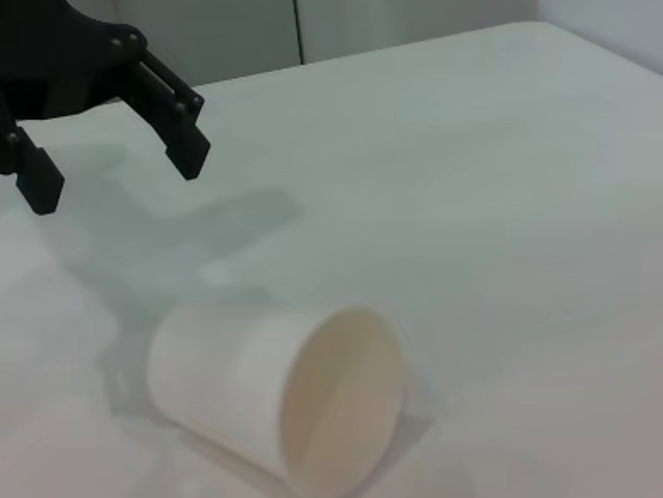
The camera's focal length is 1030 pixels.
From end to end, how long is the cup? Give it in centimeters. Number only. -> 10.3
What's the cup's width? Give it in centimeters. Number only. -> 6.4
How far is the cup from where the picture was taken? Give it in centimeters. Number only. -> 38.9
